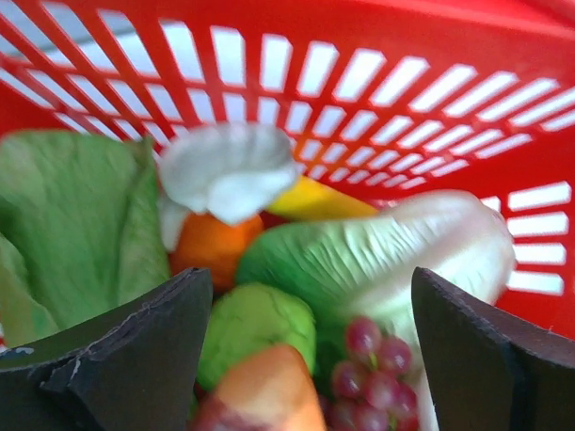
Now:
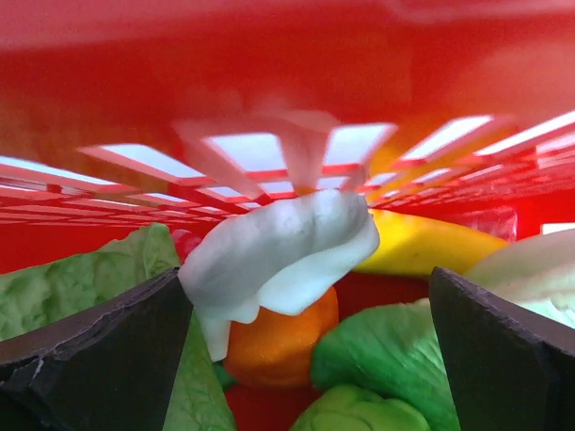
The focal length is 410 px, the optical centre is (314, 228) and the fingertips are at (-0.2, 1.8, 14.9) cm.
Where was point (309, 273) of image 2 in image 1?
[244, 190]
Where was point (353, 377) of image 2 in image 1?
[264, 278]
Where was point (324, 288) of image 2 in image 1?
[253, 208]
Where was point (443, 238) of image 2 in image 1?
[348, 203]
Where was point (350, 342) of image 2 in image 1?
[266, 249]
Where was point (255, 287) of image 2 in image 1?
[208, 179]
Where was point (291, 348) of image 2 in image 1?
[223, 252]
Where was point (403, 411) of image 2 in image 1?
[295, 298]
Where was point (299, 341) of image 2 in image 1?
[230, 247]
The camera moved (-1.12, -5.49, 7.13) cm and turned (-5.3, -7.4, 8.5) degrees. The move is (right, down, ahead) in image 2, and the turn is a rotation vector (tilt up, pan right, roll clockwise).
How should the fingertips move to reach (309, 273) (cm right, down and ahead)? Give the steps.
Match in image 1: (244, 190)
Lens distortion: small
With the camera's turn undone = (244, 190) rotated by (5.3, 7.4, -8.5) degrees = (289, 159)
Disparity in y = 159 - 273 = -114 px
Pixels from centre = 159 - 228 = -69 px
Depth = (focal length * move down - pixels from centre * move ahead) / disparity = (410 * (-5.49) - (-69) * 7.13) / (-114) = (-2250.9 - (-491.97)) / (-114) = -1758.93 / (-114) = 15.4 cm
Right of the camera = (x - centre x) * depth / focal length = (309 - 314) * 15.4 / 410 = -0.2 cm
Down from the camera = (y - centre y) * depth / focal length = (273 - 228) * 15.4 / 410 = 1.7 cm
From the fingertips = (right, down, depth) - fingertips = (-0.2, 1.7, 15.4) - (-0.2, 1.8, 14.9) = (0.0, -0.1, 0.5) cm
If I closed now, would that point be between the fingertips? yes
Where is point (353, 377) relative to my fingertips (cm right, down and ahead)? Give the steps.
Match in image 1: (264, 278)
Lens distortion: small
With the camera's turn undone = (264, 278) rotated by (5.3, 7.4, -8.5) degrees = (322, 243)
Disparity in y = 243 - 377 = -134 px
Pixels from centre = 243 - 228 = 15 px
Depth = (focal length * move down - pixels from centre * move ahead) / disparity = (410 * (-5.49) - 15 * 7.13) / (-134) = (-2250.9 - 106.95) / (-134) = -2357.85 / (-134) = 17.6 cm
Right of the camera = (x - centre x) * depth / focal length = (353 - 314) * 17.6 / 410 = 1.7 cm
Down from the camera = (y - centre y) * depth / focal length = (377 - 228) * 17.6 / 410 = 6.4 cm
From the fingertips = (right, down, depth) - fingertips = (1.7, 6.4, 17.6) - (-0.2, 1.8, 14.9) = (1.9, 4.6, 2.7) cm
If I closed now, would that point be between the fingertips? no
